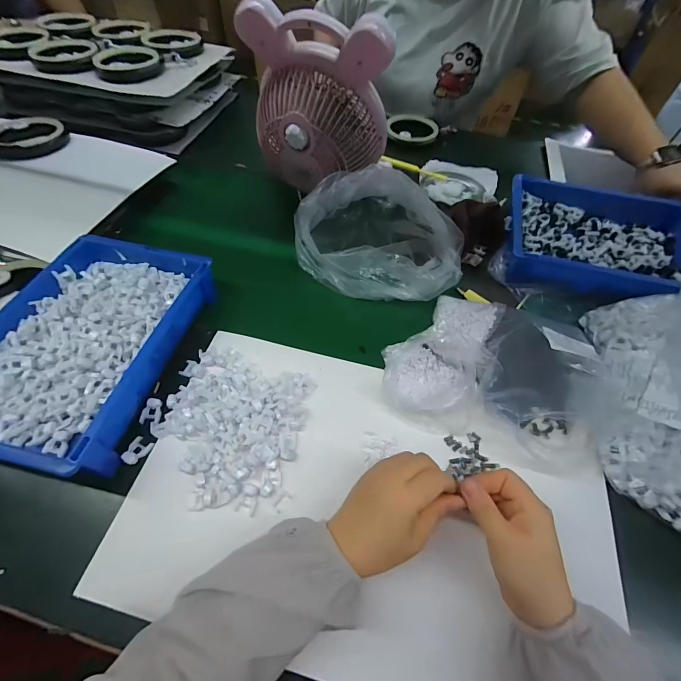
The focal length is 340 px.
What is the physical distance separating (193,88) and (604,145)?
888 millimetres

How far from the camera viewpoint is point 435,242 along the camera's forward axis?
1.680 ft

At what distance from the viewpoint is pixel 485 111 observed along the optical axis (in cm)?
197.5

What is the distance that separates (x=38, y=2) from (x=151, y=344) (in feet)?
4.106

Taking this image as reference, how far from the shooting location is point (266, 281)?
631mm

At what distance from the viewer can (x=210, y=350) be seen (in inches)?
17.74

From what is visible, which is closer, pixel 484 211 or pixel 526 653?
pixel 526 653

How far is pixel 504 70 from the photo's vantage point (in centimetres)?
74.9

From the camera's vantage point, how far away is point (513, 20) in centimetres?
68.7

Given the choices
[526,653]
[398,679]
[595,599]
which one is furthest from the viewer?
[595,599]

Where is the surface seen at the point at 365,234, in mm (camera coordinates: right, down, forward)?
(46, -196, 622)

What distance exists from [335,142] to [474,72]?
0.485 metres

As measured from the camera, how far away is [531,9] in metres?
0.668

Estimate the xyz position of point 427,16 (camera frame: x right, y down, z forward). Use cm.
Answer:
(18.6, -68.9, 71.2)

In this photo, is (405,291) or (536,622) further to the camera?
(405,291)

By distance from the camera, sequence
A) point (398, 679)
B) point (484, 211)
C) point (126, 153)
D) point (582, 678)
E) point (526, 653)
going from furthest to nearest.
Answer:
point (126, 153) → point (484, 211) → point (398, 679) → point (526, 653) → point (582, 678)

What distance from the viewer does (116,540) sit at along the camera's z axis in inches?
13.38

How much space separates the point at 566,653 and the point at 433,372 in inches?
11.07

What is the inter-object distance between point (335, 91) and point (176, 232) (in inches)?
16.72

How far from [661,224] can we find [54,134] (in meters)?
1.139

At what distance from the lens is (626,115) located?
66.1cm

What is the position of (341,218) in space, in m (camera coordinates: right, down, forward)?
(0.001, -0.213, 0.583)

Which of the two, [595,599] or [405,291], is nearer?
[595,599]
